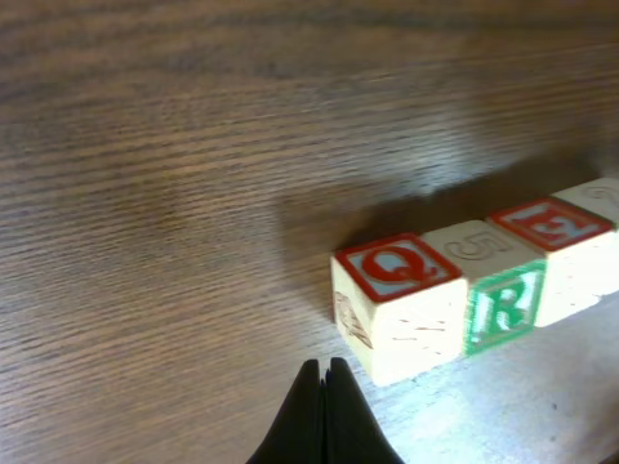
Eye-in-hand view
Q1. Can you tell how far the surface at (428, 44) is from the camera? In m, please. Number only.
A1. 0.115

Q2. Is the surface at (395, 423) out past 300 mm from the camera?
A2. no

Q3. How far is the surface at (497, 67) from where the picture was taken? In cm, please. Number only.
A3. 12.5

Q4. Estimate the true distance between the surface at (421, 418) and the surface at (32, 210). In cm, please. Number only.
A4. 17.1

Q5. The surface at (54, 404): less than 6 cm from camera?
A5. no

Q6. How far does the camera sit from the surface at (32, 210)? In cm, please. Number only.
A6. 9.9

